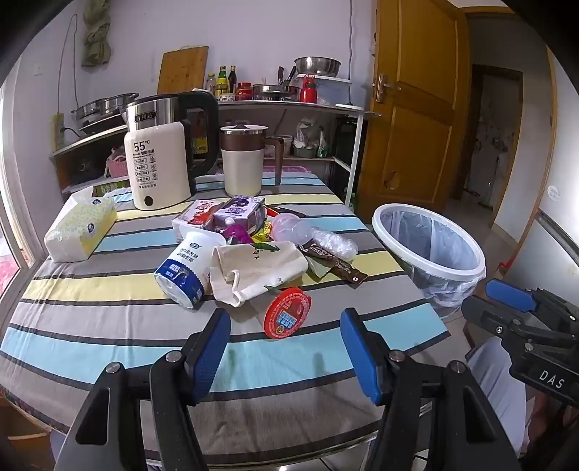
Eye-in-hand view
please estimate depth for pixel x=417, y=334
(in millimetres) Just the number.
186

Which one's nearer, pixel x=340, y=225 or pixel x=316, y=146?
pixel x=340, y=225

Distance, pixel x=316, y=146 to pixel x=340, y=225? (in millimetres) Just the number.
1074

Depth to pixel x=443, y=147, please. (in millimetres) Just the number.
1122

Could you figure out which of pixel x=209, y=371 and pixel x=295, y=73 is farther away?
pixel x=295, y=73

I want to know how far pixel x=309, y=428 is from the camera. (in millimetres) Just the number.
118

